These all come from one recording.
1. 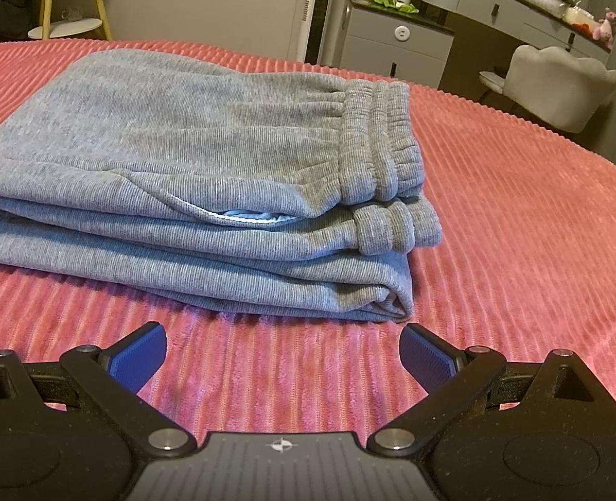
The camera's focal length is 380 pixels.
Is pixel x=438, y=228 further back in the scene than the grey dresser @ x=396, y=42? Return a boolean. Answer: false
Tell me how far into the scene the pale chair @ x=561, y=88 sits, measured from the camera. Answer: around 1.056 m
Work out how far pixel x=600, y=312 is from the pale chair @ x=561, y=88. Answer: around 1.184 m
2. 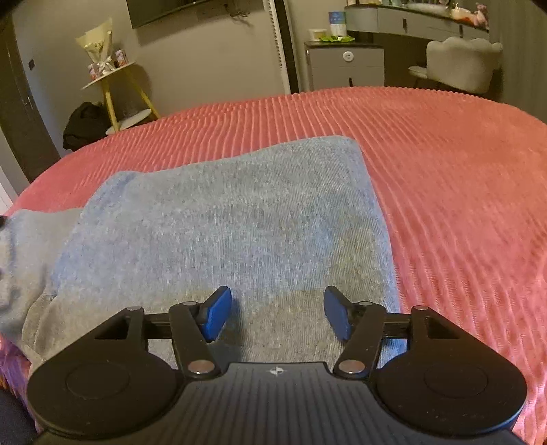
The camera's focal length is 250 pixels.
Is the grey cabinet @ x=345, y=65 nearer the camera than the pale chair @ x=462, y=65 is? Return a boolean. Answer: false
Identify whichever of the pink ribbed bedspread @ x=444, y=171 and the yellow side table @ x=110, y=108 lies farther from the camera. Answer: the yellow side table
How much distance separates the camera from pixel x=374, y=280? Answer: around 0.152 m
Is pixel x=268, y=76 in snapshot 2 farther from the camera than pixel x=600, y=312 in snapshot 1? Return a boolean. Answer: true
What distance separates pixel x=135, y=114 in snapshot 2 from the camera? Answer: around 1.587 m
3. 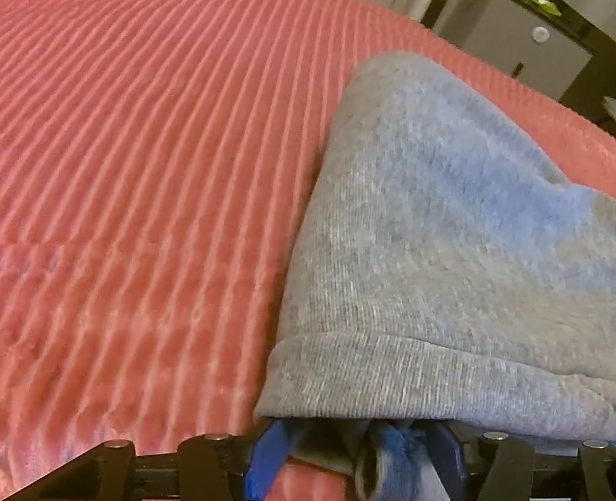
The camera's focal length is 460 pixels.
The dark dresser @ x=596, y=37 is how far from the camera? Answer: around 1.214 m
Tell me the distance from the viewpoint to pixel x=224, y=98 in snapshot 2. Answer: around 1.666 m
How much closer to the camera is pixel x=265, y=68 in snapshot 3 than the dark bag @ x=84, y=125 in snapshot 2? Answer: 1.031 m
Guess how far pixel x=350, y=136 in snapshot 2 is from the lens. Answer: around 0.323 m
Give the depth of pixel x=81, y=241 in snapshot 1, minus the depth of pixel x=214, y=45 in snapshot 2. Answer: -1.173 m
